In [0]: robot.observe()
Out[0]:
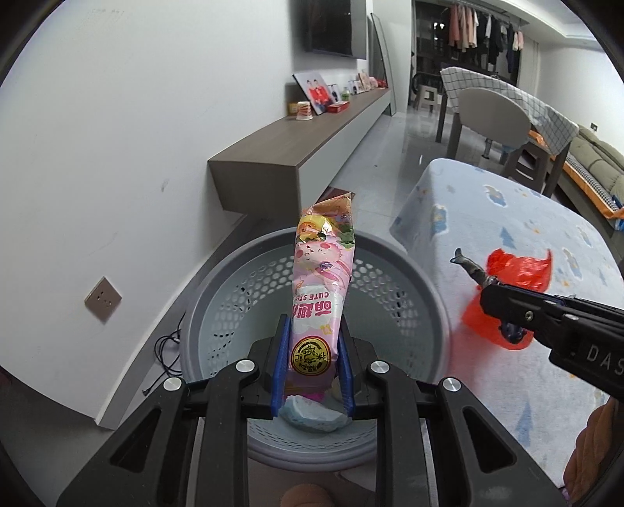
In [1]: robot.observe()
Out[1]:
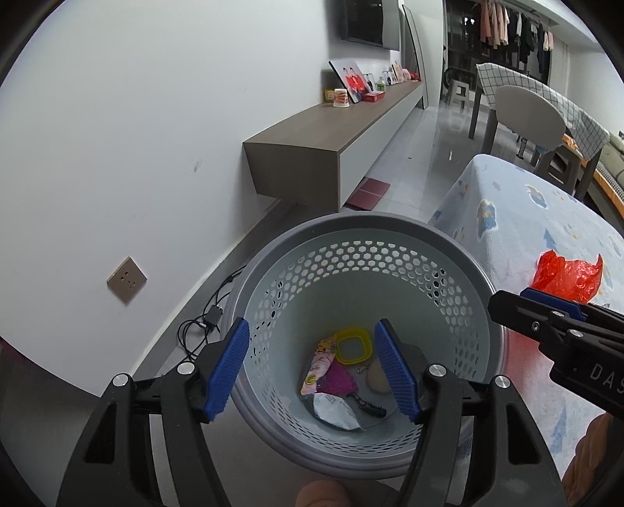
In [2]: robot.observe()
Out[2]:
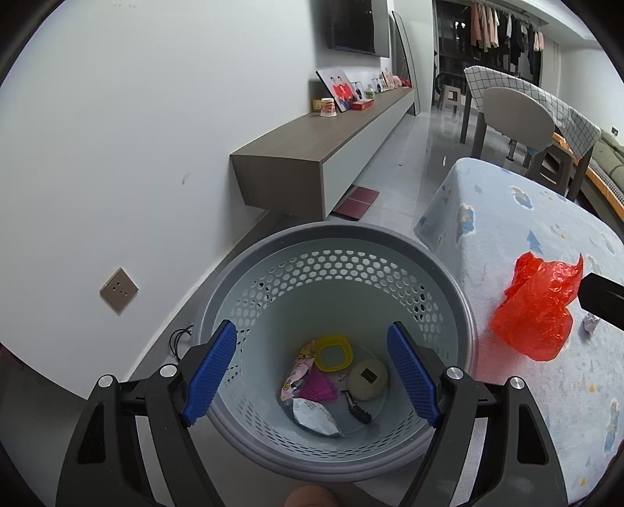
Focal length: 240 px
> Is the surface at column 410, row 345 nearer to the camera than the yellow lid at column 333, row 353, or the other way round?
the surface at column 410, row 345
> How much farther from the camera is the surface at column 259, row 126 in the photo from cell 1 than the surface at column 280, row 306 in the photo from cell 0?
0.337 m
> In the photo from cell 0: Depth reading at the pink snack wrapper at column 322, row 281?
approx. 0.120 m
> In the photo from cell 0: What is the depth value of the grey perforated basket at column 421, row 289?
approx. 0.233 m
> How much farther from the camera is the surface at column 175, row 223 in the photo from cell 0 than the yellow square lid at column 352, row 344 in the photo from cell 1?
0.196 m
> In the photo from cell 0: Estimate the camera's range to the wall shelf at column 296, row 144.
approx. 0.699 m
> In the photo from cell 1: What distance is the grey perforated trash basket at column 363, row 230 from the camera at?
approx. 0.278 m
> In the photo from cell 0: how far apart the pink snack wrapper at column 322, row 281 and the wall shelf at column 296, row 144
approx. 0.695 m
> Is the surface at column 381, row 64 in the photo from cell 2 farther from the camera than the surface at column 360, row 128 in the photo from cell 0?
yep
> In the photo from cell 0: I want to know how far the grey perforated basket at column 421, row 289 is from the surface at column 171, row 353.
approx. 0.729 m
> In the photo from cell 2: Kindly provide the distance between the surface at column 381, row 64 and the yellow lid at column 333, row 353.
approx. 2.538 m
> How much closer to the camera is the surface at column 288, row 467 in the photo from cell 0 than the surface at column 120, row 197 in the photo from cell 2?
0.281 m
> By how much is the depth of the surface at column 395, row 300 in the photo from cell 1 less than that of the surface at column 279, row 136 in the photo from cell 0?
0.430 m
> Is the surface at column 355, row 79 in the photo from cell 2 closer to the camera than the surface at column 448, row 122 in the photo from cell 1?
yep
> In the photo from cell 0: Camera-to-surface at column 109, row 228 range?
approx. 0.412 m
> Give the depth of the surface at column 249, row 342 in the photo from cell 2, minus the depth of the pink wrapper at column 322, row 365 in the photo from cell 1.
-0.062 m
